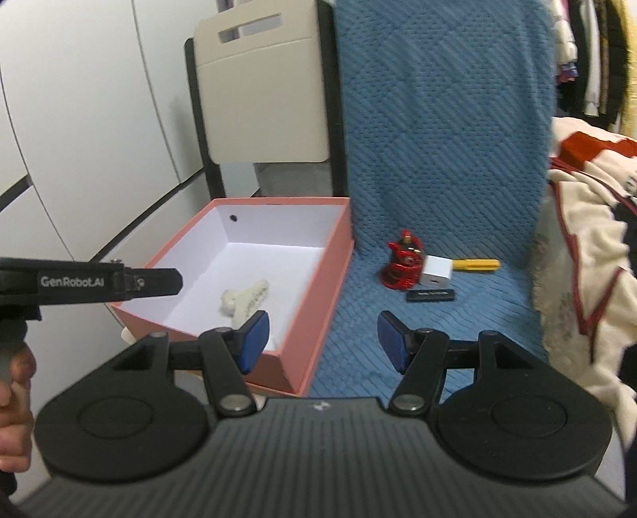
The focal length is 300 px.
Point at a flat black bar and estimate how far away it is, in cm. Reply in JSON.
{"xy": [431, 295], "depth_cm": 47.4}
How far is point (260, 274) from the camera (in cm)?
58.9
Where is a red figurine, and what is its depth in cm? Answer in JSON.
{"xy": [403, 265], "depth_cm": 48.3}
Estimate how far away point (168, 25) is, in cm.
54.6
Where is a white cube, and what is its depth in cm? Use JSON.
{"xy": [436, 273], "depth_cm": 49.0}
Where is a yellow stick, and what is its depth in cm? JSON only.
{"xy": [475, 264], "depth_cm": 50.0}
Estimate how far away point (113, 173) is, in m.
0.528
